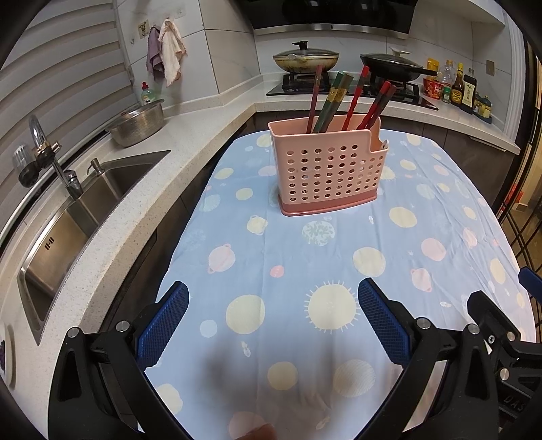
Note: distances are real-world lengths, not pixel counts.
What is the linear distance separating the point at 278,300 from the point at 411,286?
0.183 metres

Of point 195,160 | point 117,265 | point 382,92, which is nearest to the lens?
point 382,92

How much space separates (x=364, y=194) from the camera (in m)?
0.339

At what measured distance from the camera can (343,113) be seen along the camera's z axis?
2.152 ft

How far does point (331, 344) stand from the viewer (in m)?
0.201

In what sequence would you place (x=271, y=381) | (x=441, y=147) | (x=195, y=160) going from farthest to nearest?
(x=441, y=147)
(x=195, y=160)
(x=271, y=381)

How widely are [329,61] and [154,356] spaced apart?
3.403 feet

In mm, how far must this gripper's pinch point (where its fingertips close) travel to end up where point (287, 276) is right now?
148

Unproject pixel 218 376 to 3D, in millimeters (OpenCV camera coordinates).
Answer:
(-62, 182, 185)

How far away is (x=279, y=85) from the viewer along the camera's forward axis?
2.994 ft

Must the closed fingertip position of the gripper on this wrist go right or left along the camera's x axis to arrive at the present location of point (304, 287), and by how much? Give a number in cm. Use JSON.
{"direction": "right", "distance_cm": 4.2}

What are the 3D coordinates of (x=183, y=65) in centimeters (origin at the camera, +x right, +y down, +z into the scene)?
(-36.4, -63.5, 62.4)

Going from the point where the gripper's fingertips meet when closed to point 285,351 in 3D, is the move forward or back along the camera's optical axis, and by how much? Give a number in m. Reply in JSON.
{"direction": "forward", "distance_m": 0.072}

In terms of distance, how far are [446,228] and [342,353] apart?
0.929 feet

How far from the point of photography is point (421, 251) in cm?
26.1

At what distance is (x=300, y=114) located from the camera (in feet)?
2.320

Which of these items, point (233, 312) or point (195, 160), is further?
point (195, 160)

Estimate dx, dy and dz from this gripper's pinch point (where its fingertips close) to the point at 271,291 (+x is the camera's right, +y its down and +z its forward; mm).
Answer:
(0, 59, 128)

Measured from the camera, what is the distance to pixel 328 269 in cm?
26.9

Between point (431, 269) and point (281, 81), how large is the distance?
1.204 meters

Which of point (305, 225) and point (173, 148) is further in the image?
point (173, 148)

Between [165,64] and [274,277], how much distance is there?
858mm

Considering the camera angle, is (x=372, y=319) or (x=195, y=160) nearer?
(x=372, y=319)

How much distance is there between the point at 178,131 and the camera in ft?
1.981

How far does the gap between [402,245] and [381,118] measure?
58.0 centimetres

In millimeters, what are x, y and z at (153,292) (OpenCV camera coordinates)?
(-225, 140, 334)

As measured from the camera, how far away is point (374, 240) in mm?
291
